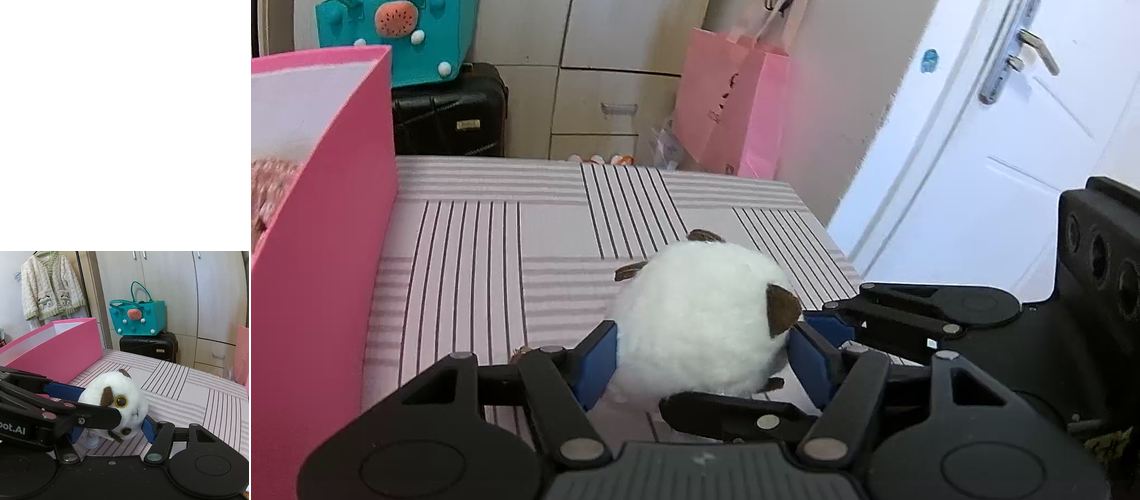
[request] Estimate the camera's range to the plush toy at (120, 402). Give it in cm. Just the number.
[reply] 11.8
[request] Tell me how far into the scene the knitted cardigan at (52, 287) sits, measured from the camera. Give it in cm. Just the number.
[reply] 93.4
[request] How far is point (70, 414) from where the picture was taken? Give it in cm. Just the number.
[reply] 7.9
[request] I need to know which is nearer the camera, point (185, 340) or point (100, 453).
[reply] point (100, 453)
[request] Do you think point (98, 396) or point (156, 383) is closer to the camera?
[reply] point (98, 396)
